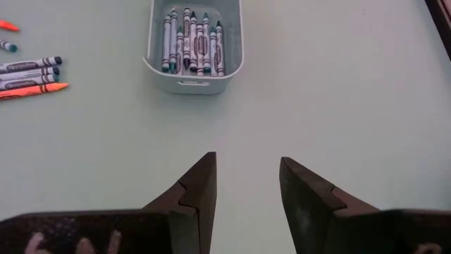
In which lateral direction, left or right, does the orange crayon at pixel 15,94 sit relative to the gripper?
left
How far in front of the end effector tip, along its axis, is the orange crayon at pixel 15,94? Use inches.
5.5
